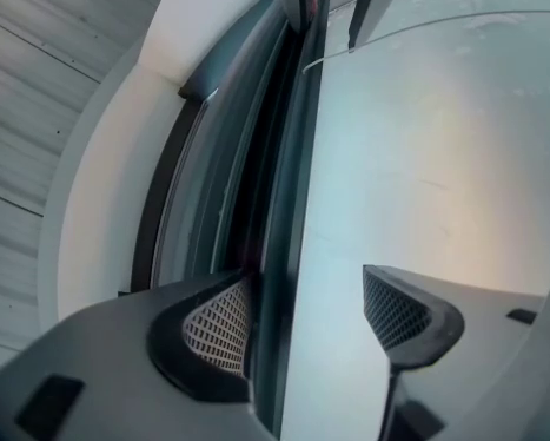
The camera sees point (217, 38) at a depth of 422 mm.
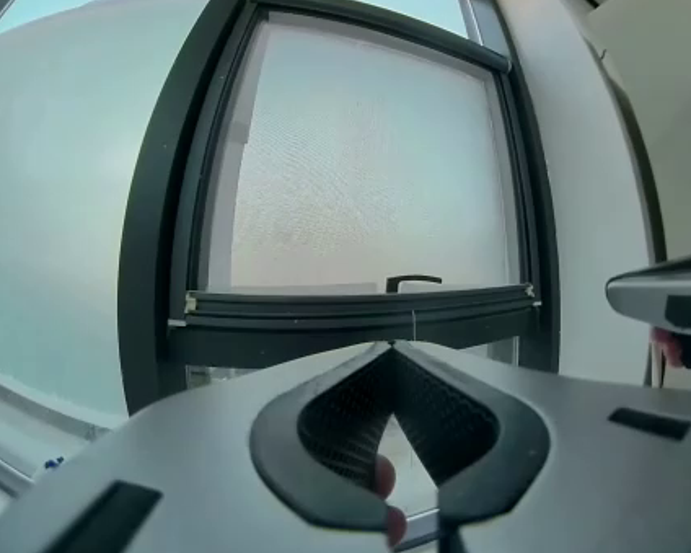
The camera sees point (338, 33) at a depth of 506 mm.
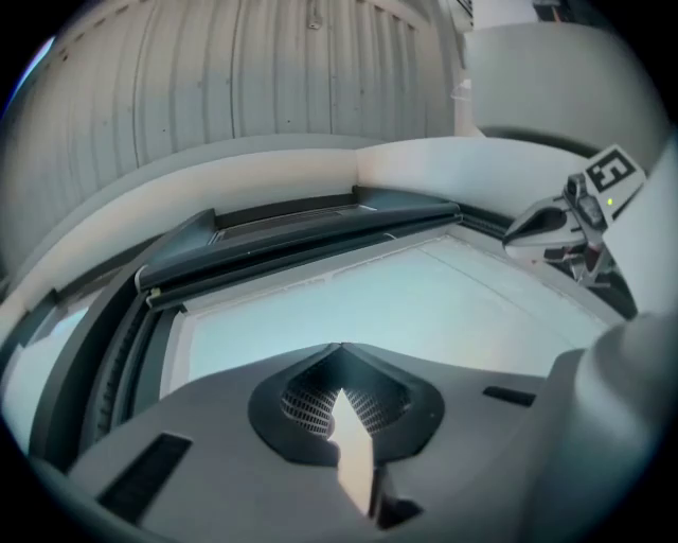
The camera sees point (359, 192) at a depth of 1011 mm.
